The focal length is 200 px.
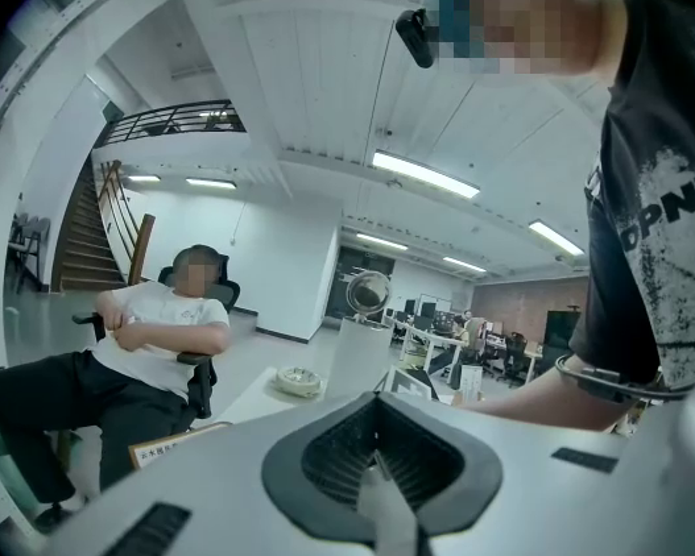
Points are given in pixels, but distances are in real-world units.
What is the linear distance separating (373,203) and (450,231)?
5.501 feet

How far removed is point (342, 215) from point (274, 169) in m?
1.908

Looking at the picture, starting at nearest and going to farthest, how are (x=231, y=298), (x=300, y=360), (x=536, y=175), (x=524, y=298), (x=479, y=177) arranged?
(x=231, y=298) < (x=536, y=175) < (x=479, y=177) < (x=300, y=360) < (x=524, y=298)

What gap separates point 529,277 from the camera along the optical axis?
3554 mm

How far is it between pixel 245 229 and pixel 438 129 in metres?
3.651

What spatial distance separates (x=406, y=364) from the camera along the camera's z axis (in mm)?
3491

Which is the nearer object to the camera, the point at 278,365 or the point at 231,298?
the point at 231,298

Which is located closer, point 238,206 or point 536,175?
point 536,175

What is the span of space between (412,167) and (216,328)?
207.6 centimetres

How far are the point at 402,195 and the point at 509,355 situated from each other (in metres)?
3.740

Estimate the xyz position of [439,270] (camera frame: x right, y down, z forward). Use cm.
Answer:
(224.4, -20.3, 455.0)

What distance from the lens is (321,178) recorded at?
10.675ft

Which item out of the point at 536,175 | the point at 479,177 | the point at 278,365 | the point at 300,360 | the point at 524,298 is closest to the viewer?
the point at 536,175

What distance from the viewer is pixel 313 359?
2987mm

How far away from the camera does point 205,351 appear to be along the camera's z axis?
61.7 cm

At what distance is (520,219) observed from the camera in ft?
8.039

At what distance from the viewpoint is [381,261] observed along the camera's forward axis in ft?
16.086

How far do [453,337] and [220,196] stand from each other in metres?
5.278

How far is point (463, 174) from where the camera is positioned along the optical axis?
213.2 cm

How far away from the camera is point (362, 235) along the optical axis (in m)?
4.489

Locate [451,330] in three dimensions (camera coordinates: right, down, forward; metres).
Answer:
(1.638, 0.817, 2.810)

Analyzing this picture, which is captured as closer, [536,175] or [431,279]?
[536,175]

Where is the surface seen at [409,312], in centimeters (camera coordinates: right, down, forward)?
(139.6, 78.9, 431.0)
